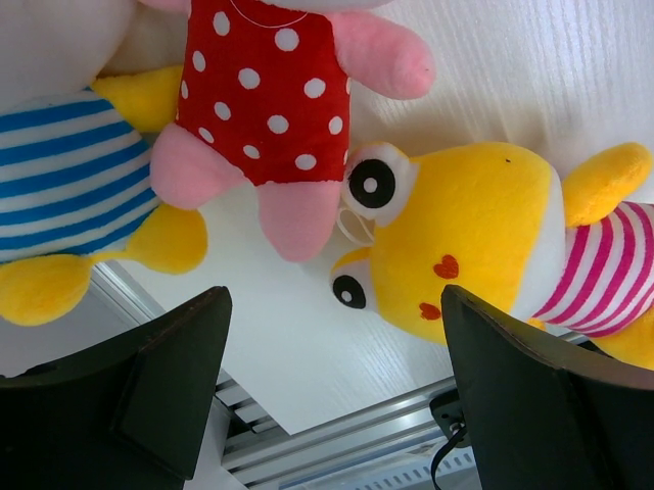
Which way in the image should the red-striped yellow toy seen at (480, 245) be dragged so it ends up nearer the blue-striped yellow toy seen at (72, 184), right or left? left
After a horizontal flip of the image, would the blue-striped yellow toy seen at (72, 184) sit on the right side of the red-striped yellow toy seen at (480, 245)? yes
